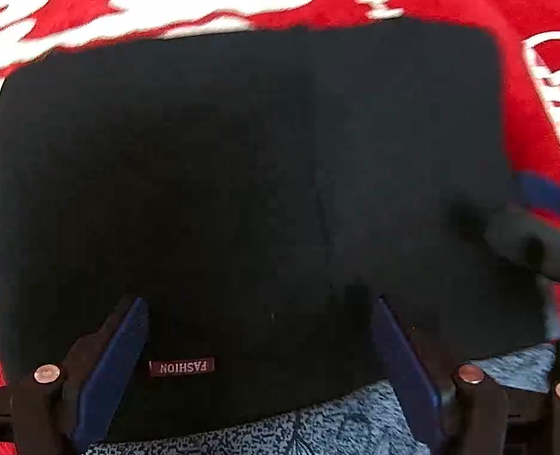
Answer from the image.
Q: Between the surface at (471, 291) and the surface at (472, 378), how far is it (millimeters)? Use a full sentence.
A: The surface at (471, 291) lies at a distance from the surface at (472, 378) of about 90 millimetres.
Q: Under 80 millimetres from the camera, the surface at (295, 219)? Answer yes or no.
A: no
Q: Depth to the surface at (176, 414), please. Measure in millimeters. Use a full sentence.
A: From the lens, the surface at (176, 414) is about 114 millimetres away.
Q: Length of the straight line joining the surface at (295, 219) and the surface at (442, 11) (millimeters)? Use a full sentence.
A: The distance separating the surface at (295, 219) and the surface at (442, 11) is roughly 282 millimetres.
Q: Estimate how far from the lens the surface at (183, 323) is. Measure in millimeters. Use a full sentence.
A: In camera coordinates, the surface at (183, 323) has a depth of 126 millimetres.
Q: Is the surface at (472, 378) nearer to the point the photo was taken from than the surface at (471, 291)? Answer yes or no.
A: yes
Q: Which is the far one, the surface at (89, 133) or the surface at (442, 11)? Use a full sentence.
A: Of the surface at (89, 133) and the surface at (442, 11), the more distant from the viewpoint is the surface at (442, 11).
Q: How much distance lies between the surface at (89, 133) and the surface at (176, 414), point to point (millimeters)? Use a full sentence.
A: The vector from the surface at (89, 133) to the surface at (176, 414) has a length of 119 millimetres.
